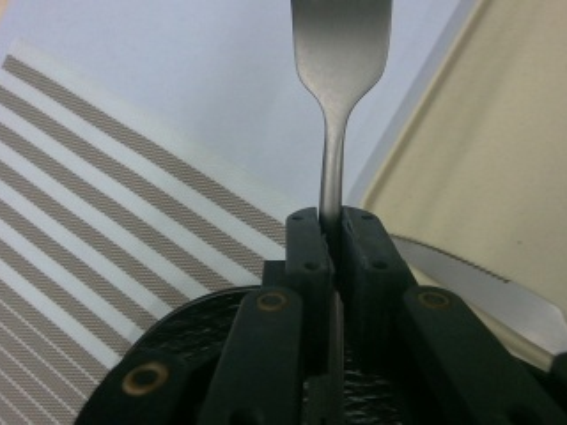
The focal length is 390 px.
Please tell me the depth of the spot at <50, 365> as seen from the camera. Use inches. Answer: 10.1 in
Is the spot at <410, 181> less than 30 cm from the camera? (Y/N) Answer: Y
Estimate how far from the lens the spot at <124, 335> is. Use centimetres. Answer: 24.6 cm
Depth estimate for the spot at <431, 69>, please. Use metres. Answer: 0.206 m
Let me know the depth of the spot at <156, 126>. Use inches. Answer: 10.0 in
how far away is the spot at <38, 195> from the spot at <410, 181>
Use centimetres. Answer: 24.9 cm
